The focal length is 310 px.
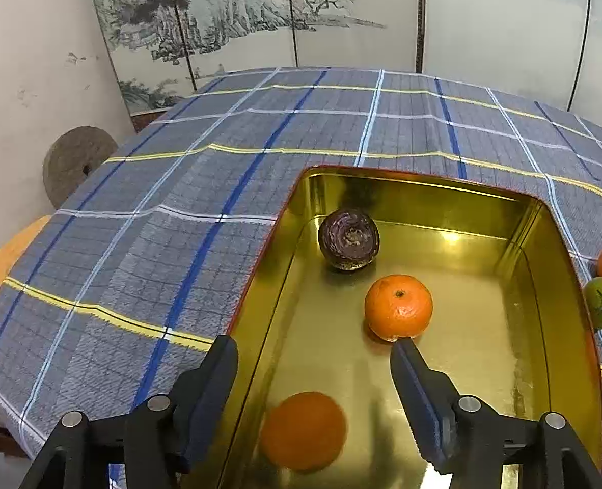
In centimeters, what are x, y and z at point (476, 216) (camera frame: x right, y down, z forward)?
(12.8, -2.2, 20.2)

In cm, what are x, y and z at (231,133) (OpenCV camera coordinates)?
(-8.7, -13.9, 36.7)

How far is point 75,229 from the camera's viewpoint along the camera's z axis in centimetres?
27.7

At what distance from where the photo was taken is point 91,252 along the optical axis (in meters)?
0.25

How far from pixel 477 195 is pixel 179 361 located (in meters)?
0.22

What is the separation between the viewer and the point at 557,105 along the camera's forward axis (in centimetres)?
63.3

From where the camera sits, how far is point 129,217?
0.28 metres

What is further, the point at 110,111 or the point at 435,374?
the point at 110,111

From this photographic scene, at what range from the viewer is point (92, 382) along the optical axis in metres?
0.16

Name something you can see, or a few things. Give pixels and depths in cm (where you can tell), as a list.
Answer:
- round stone disc (75,164): 116.9 cm
- gold-lined tin (561,282): 13.6 cm
- dark purple fruit (348,238): 19.3 cm
- blurred orange (302,431)

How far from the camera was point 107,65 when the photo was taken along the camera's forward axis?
122.2 cm

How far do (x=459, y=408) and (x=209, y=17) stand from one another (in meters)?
1.38

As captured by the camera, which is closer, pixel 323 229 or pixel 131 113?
pixel 323 229

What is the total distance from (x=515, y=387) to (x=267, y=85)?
53.5 centimetres

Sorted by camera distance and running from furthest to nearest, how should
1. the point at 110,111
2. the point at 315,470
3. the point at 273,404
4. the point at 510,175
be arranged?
the point at 110,111, the point at 510,175, the point at 273,404, the point at 315,470

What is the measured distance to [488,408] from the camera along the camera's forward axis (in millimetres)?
65

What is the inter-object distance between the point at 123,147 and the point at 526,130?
0.59 m

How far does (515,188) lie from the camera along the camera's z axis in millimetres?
248
